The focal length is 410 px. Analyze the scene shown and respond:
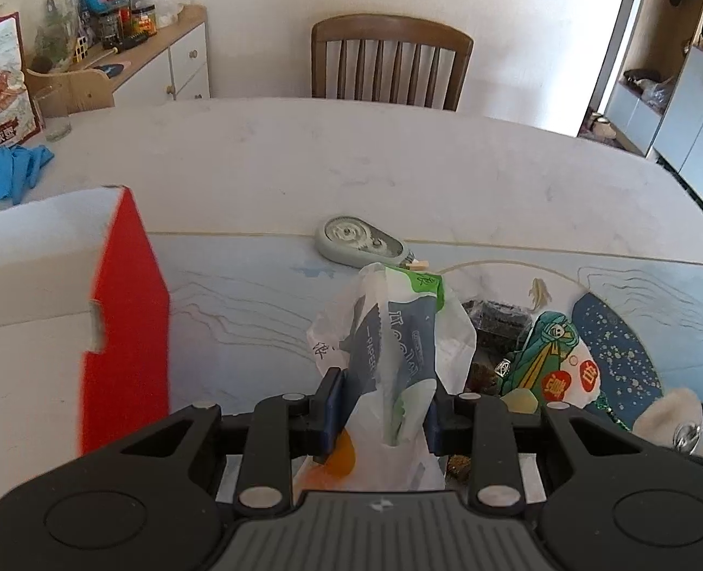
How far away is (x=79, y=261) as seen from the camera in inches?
9.57

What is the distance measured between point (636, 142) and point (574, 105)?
5.084 feet

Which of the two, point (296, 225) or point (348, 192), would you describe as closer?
point (296, 225)

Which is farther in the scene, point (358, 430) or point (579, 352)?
point (579, 352)

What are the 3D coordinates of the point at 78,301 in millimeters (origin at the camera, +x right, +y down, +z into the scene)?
(-216, 13, 268)

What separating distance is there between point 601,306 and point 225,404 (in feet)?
1.052

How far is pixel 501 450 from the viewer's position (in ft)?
0.240

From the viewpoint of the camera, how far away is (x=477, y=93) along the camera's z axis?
1.151 m

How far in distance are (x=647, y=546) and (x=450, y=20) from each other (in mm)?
1259

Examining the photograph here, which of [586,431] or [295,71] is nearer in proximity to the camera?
[586,431]

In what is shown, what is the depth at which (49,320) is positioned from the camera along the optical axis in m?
0.268

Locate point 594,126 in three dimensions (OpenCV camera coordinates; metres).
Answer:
(1.687, -1.120, 2.314)

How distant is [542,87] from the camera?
44.07 inches

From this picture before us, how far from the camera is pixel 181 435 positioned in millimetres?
87

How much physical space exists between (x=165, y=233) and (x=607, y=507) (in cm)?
37.4

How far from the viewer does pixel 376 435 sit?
120 millimetres

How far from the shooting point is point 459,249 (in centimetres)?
35.3
